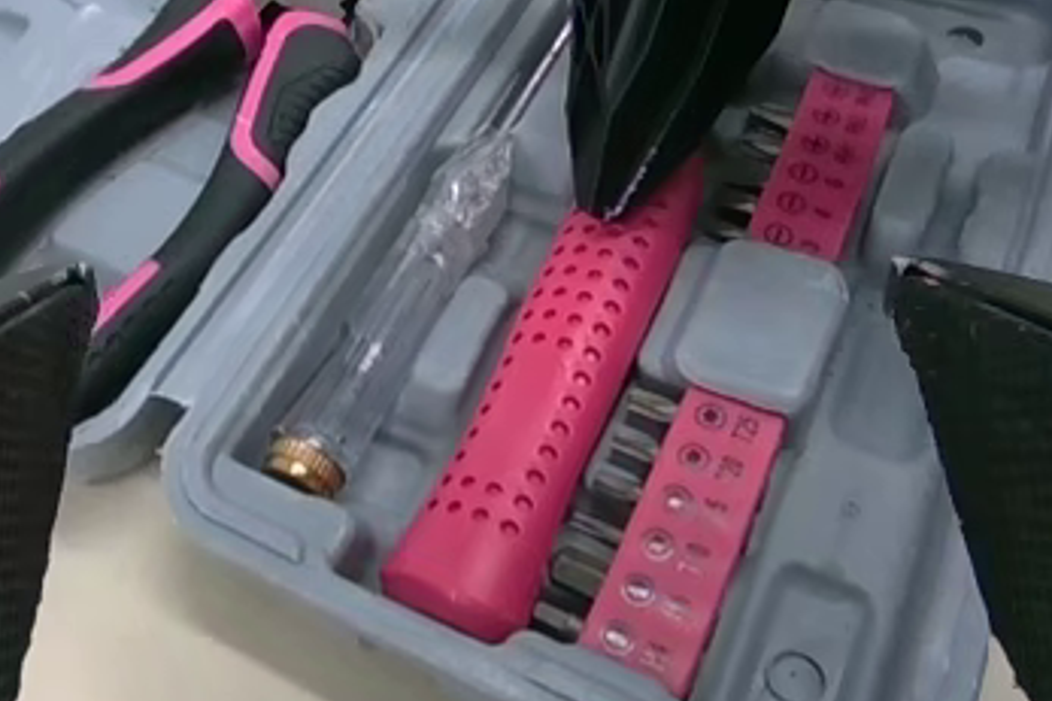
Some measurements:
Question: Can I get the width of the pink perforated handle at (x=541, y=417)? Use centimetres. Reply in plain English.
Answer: Something like 1.9 cm.

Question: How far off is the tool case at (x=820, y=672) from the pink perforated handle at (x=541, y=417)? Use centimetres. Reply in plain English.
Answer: Straight line: 5.4 cm.

